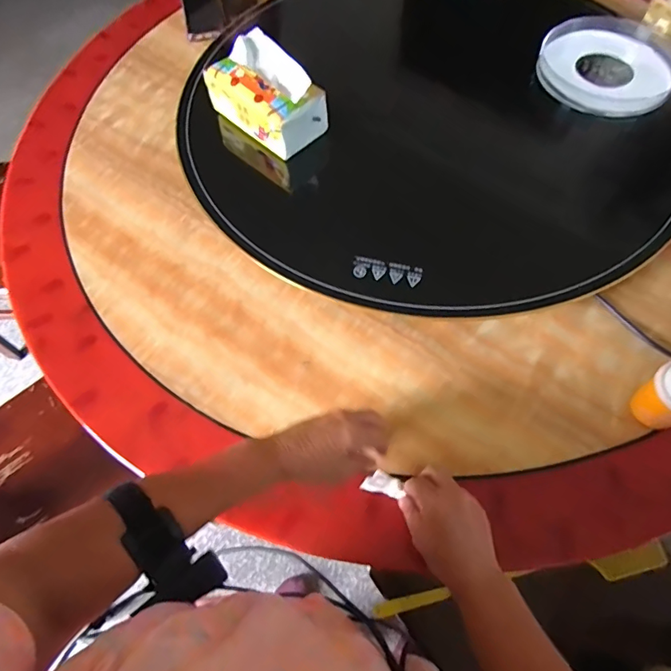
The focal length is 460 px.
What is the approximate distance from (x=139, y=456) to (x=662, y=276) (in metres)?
0.69

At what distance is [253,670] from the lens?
254 mm

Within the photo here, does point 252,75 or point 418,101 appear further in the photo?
point 418,101

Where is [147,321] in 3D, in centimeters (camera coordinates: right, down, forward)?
(-24.4, -1.8, 59.0)

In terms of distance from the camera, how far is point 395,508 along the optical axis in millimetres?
467

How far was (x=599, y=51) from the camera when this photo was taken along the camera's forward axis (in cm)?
69.9

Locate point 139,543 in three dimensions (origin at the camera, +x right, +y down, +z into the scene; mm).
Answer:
(-143, 152, 334)

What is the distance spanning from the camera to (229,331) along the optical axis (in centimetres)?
58.0

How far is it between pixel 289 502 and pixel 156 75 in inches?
29.04

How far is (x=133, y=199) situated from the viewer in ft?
2.22

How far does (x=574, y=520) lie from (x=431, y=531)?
16.8cm

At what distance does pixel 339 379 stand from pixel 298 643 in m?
0.29

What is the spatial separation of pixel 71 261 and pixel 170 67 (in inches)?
15.93

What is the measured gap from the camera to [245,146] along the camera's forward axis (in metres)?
0.69

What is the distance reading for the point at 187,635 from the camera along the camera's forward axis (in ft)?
0.82

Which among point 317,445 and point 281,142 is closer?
point 317,445

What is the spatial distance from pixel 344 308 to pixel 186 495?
30.7cm

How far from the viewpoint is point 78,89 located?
0.79 meters

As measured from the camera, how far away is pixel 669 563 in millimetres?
724

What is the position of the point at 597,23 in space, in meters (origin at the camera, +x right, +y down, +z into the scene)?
(0.403, -0.480, 0.701)

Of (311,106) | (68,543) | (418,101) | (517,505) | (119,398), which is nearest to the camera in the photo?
(68,543)

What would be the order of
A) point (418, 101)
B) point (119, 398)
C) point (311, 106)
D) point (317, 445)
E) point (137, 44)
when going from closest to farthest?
point (317, 445) < point (119, 398) < point (311, 106) < point (137, 44) < point (418, 101)

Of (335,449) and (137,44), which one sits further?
(137,44)
